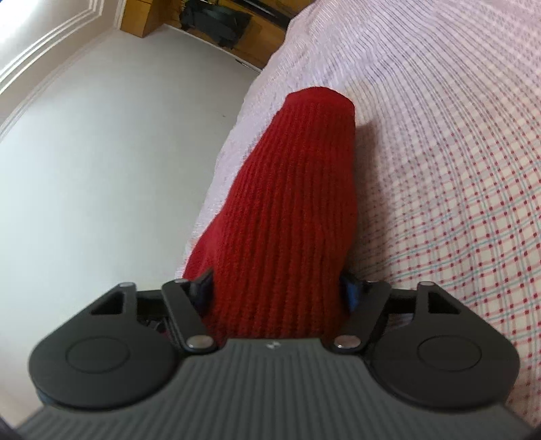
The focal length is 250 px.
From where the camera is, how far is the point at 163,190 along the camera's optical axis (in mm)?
1962

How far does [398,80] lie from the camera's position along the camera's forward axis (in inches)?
6.96

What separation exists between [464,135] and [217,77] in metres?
3.198

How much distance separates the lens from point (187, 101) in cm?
238.5

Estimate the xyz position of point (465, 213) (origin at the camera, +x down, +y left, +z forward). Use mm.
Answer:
(0, -91, 95)

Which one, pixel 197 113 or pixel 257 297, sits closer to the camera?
pixel 257 297

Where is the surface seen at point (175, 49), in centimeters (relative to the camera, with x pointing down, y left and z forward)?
(-213.4, 127.9, 256.7)

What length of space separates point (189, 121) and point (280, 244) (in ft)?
8.361

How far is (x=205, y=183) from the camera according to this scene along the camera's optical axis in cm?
219.4

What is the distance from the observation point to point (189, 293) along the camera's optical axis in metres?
0.091

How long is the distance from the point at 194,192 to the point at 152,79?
146.6cm

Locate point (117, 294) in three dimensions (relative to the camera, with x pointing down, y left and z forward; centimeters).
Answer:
(2.9, 5.7, 7.5)

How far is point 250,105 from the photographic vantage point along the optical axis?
3.192ft

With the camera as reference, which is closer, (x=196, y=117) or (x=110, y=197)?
(x=110, y=197)

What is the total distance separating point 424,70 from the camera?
148mm

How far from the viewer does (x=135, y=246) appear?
5.508 feet

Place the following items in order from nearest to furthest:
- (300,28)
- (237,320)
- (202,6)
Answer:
1. (237,320)
2. (300,28)
3. (202,6)

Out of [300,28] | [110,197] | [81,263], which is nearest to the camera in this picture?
[300,28]

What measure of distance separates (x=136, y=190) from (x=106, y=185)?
0.271m

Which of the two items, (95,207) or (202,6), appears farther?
(202,6)

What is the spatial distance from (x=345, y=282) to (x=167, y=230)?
196.9 centimetres

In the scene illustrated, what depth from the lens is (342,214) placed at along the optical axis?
4.87 inches

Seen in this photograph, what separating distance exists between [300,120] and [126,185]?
204.6 cm
